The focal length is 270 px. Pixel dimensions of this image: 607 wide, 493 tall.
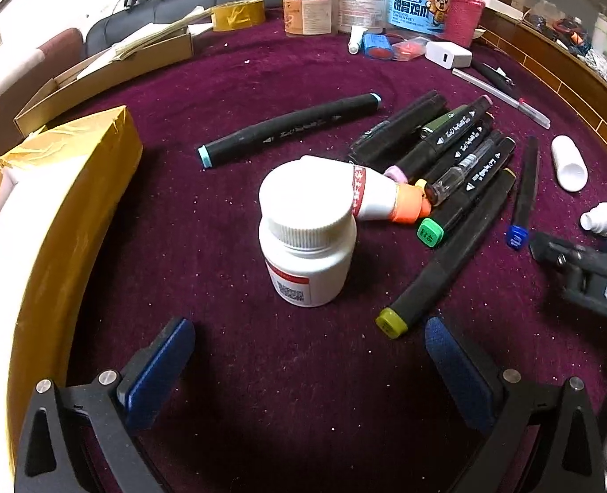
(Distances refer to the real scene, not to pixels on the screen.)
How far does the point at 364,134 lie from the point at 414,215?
6.9 centimetres

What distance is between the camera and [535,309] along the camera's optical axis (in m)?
0.11

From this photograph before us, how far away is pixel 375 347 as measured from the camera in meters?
0.10

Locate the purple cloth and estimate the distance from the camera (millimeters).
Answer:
(243, 81), 230 millimeters

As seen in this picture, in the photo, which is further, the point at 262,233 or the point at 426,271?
the point at 426,271

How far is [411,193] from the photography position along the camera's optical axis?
0.406 feet

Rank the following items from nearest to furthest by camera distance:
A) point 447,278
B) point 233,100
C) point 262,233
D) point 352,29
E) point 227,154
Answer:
point 262,233, point 447,278, point 227,154, point 233,100, point 352,29

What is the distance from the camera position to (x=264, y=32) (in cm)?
33.5

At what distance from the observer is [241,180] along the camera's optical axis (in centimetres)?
15.6

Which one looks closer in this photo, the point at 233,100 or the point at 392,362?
the point at 392,362

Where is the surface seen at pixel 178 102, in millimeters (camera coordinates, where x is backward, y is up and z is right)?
(-216, 136, -121)

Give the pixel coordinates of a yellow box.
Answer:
[52,223]

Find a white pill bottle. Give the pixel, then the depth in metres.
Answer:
(307, 241), 0.076 metres

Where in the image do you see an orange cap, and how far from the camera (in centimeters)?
(408, 203), 12.3 centimeters

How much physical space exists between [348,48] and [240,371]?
0.34 meters

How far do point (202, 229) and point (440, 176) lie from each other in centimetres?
13.2

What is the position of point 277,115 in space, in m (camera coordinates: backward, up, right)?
(-0.192, 0.100, -0.021)

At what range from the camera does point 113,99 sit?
0.24 meters

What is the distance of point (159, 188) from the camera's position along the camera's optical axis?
0.511ft

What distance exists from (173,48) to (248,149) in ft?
0.83

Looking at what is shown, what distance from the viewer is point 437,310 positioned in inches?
4.41
